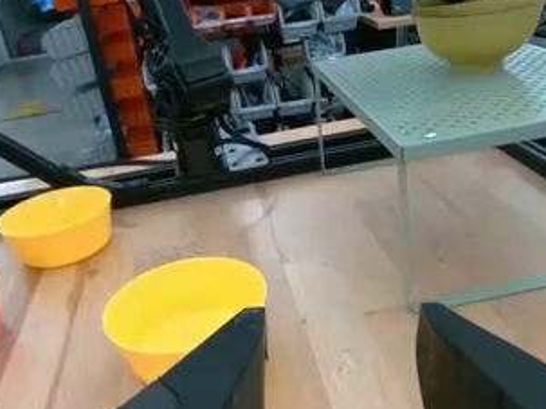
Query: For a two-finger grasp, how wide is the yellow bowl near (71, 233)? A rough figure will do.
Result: 10 cm
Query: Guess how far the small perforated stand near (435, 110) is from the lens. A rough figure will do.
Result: 45 cm
